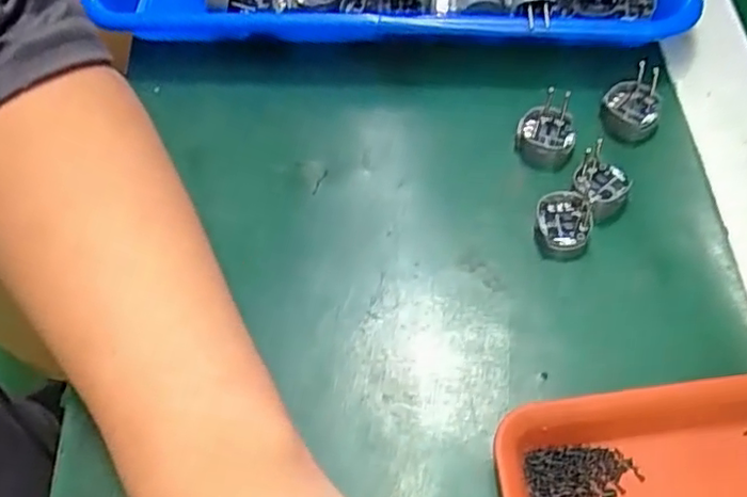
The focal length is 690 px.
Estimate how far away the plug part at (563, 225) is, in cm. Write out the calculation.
Edge pixels: (563, 190), (563, 260)
Physical span ≈ 3.2 cm
Span in pixels = 260 - 190 = 70 px
Distance = focal length * physical span / span in pixels = 690 * 3.2 / 70 = 31.5 cm
